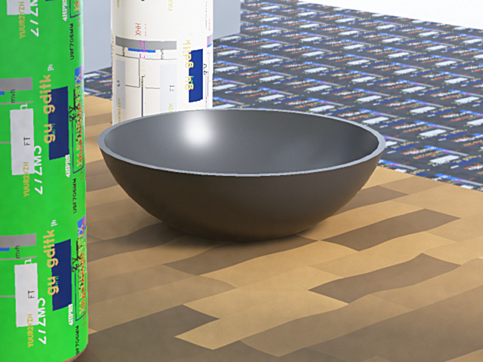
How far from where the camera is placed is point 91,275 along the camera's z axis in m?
0.632

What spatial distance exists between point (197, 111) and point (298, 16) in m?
5.559

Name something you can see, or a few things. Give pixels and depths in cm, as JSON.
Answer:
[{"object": "bowl", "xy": [241, 153], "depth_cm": 74.9}]

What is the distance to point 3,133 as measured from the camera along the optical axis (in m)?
0.500

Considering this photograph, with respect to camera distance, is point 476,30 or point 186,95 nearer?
point 186,95

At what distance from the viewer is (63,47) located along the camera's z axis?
19.83 inches

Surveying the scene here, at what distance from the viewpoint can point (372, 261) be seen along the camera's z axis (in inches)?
25.72

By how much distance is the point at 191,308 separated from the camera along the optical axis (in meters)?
0.595

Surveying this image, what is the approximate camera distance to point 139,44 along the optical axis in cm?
80.7

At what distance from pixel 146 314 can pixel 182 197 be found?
0.241ft

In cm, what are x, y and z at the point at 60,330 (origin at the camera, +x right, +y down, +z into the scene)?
(-6.0, 5.0, 52.6)

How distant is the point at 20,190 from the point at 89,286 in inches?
4.74

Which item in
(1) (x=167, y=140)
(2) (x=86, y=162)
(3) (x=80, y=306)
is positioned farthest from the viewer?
(2) (x=86, y=162)

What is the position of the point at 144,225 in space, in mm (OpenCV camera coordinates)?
(-43, 20, 699)

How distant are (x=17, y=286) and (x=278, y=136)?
0.848 feet

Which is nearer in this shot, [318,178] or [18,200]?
[18,200]

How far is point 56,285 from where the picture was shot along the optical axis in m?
0.520

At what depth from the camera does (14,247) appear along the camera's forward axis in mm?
510
